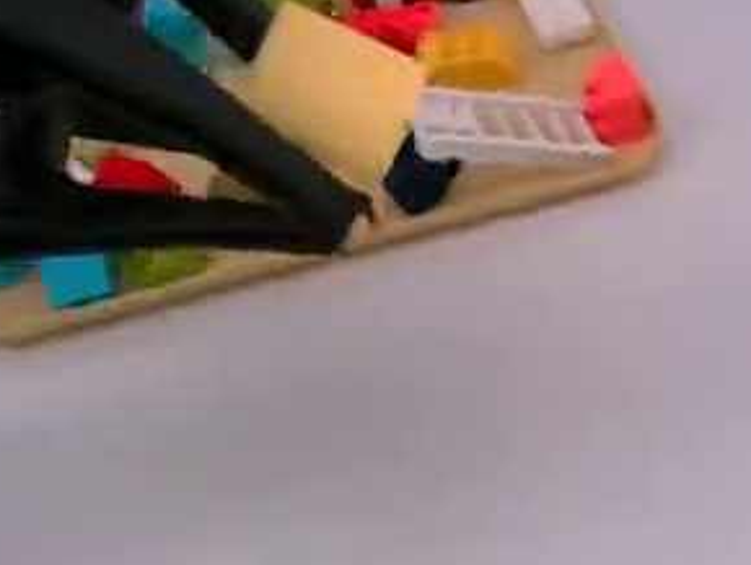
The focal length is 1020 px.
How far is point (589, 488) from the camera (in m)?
0.406
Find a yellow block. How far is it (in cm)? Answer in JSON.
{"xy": [335, 92], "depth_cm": 19.9}
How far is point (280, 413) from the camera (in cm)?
46.0
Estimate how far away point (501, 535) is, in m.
0.400
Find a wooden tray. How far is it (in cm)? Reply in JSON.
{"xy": [14, 314], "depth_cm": 53.0}
